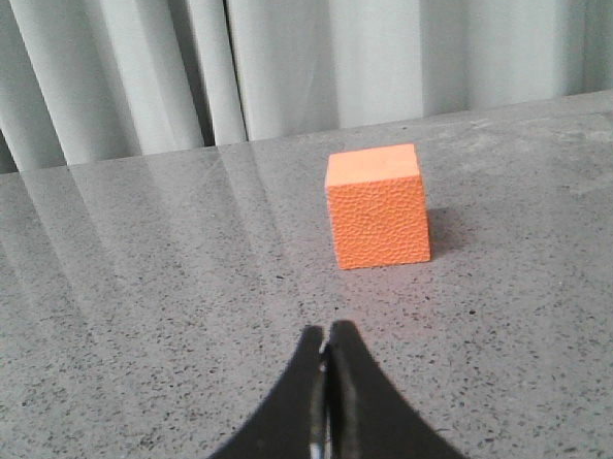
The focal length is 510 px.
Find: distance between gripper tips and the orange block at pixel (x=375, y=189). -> 7.7 inches
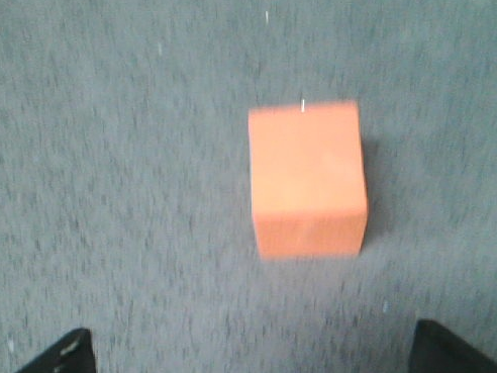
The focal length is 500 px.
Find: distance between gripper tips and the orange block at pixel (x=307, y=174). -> 6.1 inches
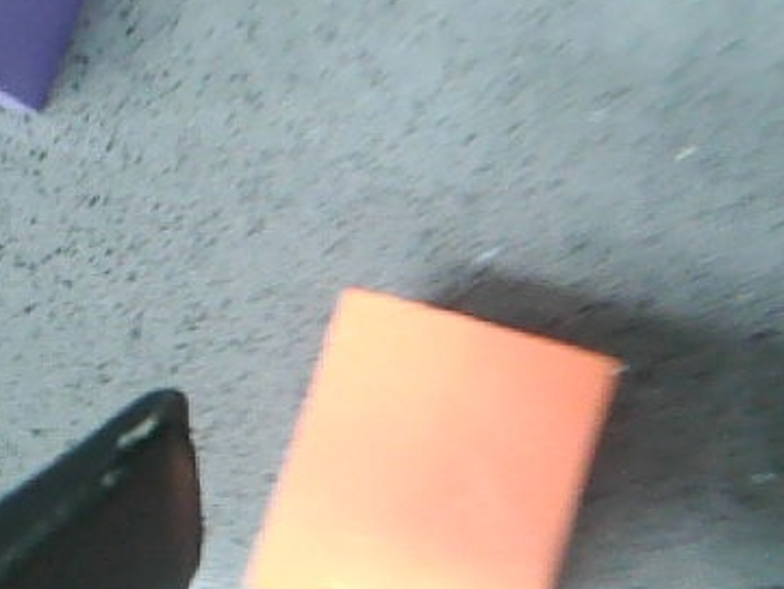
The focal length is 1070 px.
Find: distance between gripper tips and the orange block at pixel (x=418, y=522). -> 4.1 inches
